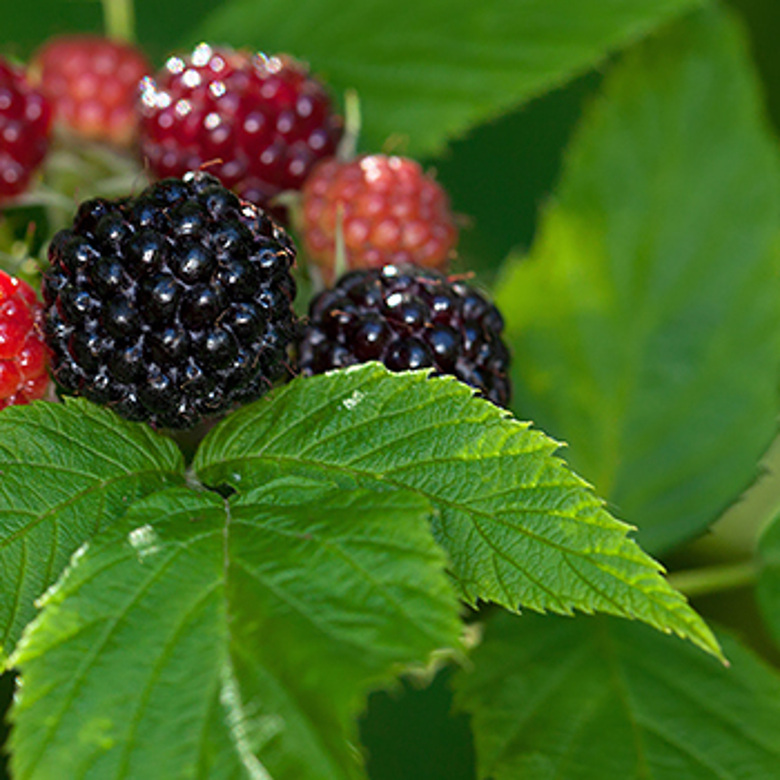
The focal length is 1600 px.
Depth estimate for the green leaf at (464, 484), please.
87mm.
